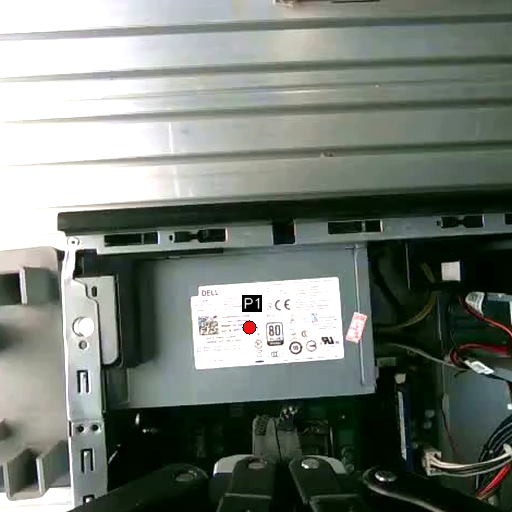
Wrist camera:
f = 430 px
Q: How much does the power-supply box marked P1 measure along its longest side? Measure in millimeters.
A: 124 mm
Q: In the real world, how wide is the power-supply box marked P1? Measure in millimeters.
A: 78 mm
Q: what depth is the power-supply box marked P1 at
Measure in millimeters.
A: 224 mm
